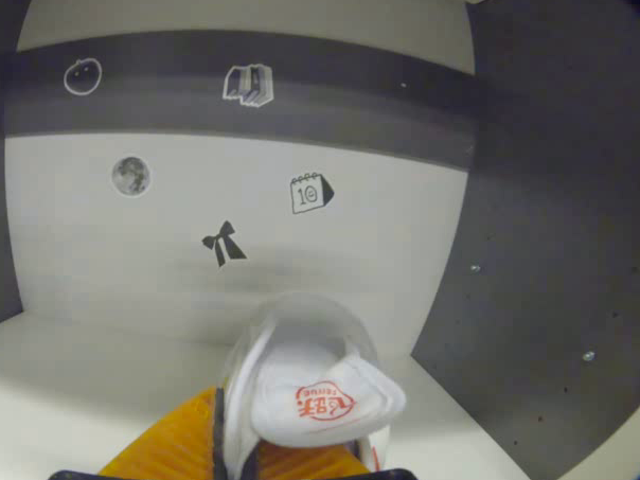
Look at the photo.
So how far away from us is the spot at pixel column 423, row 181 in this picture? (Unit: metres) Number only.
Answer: 0.320
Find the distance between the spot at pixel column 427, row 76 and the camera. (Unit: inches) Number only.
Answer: 11.4
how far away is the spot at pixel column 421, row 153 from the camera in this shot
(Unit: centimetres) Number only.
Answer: 31.1
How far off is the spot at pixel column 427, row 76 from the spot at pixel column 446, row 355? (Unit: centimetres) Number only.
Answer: 30.7
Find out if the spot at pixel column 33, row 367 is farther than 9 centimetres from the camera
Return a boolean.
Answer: True
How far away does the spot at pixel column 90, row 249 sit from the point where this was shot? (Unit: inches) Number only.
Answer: 11.2
